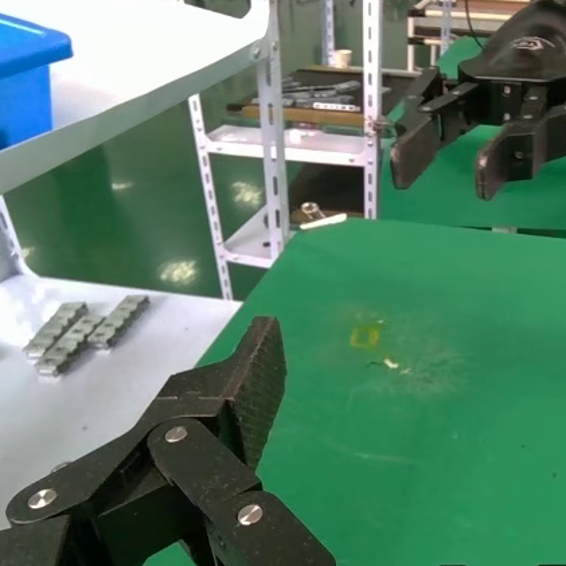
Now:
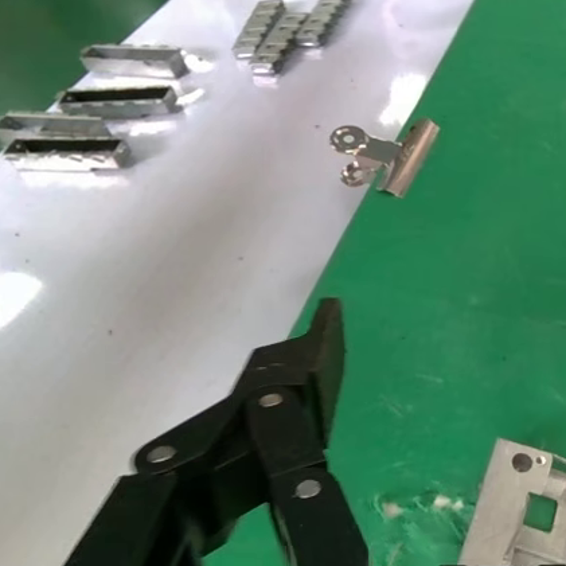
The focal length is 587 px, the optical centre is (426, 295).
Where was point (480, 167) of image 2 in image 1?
hidden
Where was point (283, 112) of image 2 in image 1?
[55, 414]
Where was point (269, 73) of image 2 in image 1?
[53, 373]
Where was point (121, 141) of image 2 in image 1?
out of view
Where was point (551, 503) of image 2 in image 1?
out of view
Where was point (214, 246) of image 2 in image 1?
out of view
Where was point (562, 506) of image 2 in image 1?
out of view
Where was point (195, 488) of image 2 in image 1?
on the gripper
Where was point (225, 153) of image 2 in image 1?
out of view
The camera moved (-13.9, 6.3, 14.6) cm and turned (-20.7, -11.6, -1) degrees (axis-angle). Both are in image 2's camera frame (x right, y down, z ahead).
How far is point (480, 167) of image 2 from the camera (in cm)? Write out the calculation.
Same point in image 1: hidden, so can't triangulate
Depth ≈ 38.0 cm
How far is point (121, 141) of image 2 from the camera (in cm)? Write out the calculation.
Same point in image 1: out of view, so can't triangulate
Depth ≈ 57.8 cm
